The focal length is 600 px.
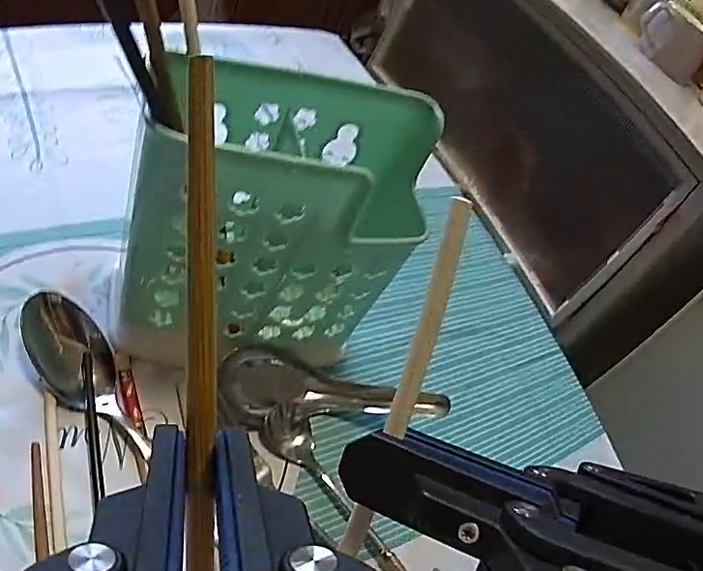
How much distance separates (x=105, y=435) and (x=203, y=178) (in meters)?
0.199

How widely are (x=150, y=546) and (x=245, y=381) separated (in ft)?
0.751

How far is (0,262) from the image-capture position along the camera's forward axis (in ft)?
0.984

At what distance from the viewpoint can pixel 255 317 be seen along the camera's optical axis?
29.1cm

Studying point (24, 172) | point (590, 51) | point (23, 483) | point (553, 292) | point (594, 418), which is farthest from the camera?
point (553, 292)

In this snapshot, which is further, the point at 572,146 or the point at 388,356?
the point at 572,146

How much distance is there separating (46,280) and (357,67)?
1.359 feet

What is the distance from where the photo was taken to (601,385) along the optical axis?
0.838 metres

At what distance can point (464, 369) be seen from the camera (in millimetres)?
396

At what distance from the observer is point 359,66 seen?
0.603 meters

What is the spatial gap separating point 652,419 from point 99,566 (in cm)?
85.5

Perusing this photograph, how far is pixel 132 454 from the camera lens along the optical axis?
0.892 feet

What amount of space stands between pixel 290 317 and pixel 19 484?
0.157 m

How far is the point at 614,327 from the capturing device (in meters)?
0.829

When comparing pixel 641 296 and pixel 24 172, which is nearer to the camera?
pixel 24 172

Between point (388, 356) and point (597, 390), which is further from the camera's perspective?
point (597, 390)

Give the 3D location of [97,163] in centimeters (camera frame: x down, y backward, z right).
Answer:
(-8.6, -37.5, -17.1)

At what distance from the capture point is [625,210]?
75.0 cm

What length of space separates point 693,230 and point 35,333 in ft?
2.446

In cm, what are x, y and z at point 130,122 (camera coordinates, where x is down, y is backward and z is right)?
(-12.4, -41.3, -16.1)

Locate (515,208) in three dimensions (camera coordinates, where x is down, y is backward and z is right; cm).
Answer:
(-12.1, -93.6, 27.0)

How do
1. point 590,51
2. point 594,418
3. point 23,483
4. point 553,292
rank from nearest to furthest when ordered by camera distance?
point 23,483 → point 594,418 → point 590,51 → point 553,292

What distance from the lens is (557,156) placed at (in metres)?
0.835
